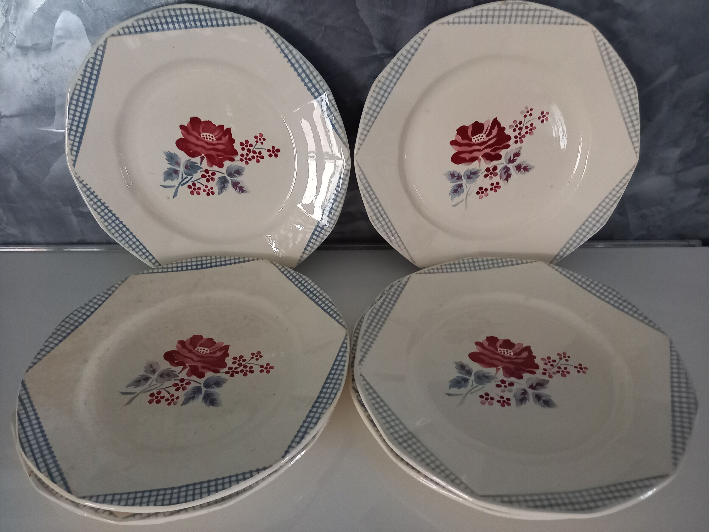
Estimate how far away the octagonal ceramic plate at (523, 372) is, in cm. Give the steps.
Edge pixels: (353, 393), (695, 393)
Actual span ≈ 25.7 cm
Span in pixels = 695 − 353 = 342 px
Focal length ≈ 510 px
Distance = focal length × actual span ÷ span in pixels = 510 × 25.7 ÷ 342 = 38.3 cm
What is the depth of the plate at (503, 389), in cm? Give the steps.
Edge pixels: (354, 391), (695, 391)
Actual span ≈ 25.6 cm
Span in pixels = 695 − 354 = 341 px
Distance = focal length × actual span ÷ span in pixels = 510 × 25.6 ÷ 341 = 38.3 cm
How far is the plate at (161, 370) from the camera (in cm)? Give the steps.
Edge pixels: (20, 384), (343, 384)
Actual span ≈ 24.4 cm
Span in pixels = 343 − 20 = 323 px
Distance = focal length × actual span ÷ span in pixels = 510 × 24.4 ÷ 323 = 38.5 cm
